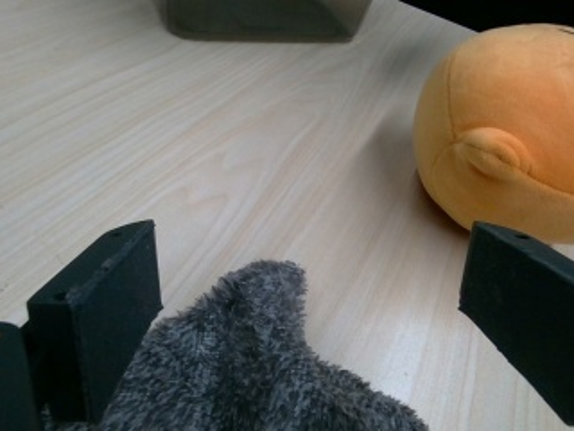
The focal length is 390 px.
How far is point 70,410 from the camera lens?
0.07m

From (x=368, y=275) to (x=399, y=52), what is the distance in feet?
0.97

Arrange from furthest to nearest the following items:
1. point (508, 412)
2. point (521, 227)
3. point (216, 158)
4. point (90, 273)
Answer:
point (216, 158)
point (521, 227)
point (508, 412)
point (90, 273)

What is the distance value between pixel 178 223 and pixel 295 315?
0.09 m

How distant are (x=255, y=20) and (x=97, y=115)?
17.3 centimetres

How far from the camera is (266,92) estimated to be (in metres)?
0.31

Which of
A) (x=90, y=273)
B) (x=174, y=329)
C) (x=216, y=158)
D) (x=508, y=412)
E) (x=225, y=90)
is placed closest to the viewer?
(x=90, y=273)

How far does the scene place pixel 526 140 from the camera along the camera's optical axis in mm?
176

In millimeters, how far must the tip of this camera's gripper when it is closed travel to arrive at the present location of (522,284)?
53

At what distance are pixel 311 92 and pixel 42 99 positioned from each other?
0.645 ft

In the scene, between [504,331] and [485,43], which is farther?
[485,43]

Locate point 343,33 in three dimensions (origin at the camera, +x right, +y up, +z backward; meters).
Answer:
(0.057, 0.183, -0.390)

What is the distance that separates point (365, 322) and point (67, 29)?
0.32 meters

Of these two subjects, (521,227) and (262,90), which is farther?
(262,90)

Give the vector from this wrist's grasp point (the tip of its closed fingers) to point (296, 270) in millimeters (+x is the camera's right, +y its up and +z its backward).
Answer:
(-3, -19, -68)

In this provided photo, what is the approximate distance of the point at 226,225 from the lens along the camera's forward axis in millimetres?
211

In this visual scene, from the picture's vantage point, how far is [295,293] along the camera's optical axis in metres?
0.17

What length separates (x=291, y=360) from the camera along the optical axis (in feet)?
0.40

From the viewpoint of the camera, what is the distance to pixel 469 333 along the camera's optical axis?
0.653 feet

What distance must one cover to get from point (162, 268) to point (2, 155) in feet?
0.39

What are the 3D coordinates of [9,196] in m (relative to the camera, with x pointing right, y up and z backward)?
(-0.142, 0.010, -0.193)

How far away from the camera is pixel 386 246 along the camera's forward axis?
226mm

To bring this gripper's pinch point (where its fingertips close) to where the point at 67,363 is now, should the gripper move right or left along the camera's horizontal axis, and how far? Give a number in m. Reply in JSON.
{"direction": "left", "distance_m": 0.043}

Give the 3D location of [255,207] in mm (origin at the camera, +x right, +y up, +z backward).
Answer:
(-18, 5, -225)

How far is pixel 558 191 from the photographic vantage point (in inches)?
7.06

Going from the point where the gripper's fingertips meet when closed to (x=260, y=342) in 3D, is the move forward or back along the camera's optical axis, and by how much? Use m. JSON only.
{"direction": "forward", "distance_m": 0.018}

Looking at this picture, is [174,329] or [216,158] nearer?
[174,329]
